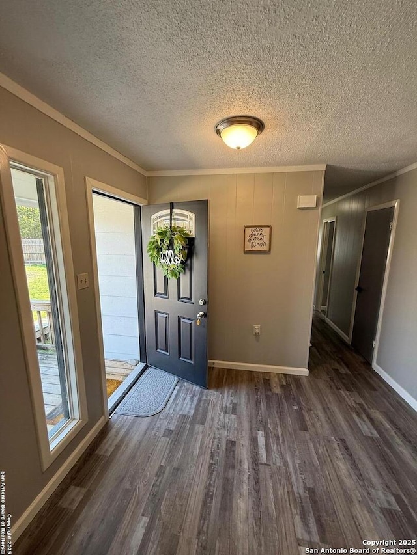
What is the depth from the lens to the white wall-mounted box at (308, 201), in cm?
235.5
